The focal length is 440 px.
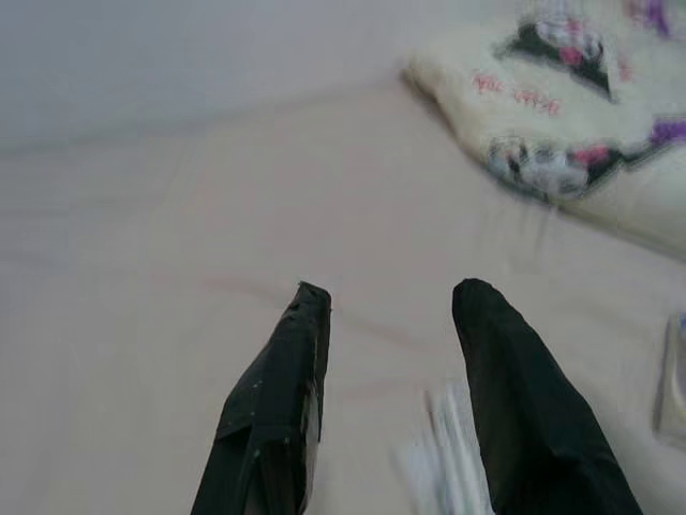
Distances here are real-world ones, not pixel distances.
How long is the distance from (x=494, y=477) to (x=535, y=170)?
0.564m

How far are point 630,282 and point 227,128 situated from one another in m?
0.673

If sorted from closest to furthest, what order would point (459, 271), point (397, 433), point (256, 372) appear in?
point (256, 372)
point (397, 433)
point (459, 271)

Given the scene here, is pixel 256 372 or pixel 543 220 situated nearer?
pixel 256 372

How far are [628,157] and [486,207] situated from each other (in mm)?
175

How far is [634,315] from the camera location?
0.471 metres

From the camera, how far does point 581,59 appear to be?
77.0 centimetres

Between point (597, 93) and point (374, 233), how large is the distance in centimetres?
47.2

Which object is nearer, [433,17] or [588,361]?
[588,361]

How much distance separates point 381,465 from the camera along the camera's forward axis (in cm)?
38.3

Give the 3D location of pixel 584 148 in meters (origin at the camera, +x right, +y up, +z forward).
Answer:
(0.298, 0.135, 0.550)

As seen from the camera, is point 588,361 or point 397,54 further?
point 397,54

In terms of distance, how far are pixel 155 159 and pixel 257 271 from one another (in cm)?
35.5

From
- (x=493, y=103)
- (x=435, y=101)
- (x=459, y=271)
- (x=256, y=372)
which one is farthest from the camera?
(x=435, y=101)

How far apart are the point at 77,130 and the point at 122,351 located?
20.01 inches

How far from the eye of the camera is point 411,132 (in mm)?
759

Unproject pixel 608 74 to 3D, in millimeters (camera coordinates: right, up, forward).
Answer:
(451, 315, 757)

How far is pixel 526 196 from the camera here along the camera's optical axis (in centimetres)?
61.7

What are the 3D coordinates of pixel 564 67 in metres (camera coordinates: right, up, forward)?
(0.375, 0.328, 0.758)

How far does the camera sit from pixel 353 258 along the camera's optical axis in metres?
0.552

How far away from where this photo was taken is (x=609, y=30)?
824 millimetres

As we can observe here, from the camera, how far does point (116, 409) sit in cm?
42.5

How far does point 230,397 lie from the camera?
71 millimetres
